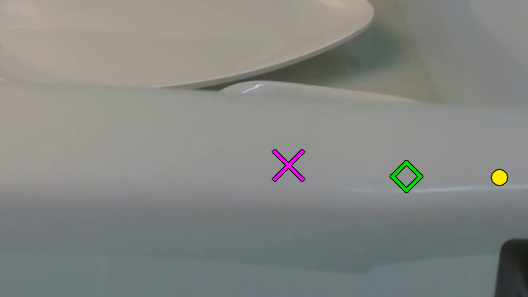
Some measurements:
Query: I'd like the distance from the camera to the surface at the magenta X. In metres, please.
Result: ~0.125 m
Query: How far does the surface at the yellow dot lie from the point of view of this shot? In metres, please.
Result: ~0.130 m
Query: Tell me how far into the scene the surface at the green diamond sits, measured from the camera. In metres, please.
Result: ~0.127 m
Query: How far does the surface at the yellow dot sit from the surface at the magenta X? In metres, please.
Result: ~0.040 m
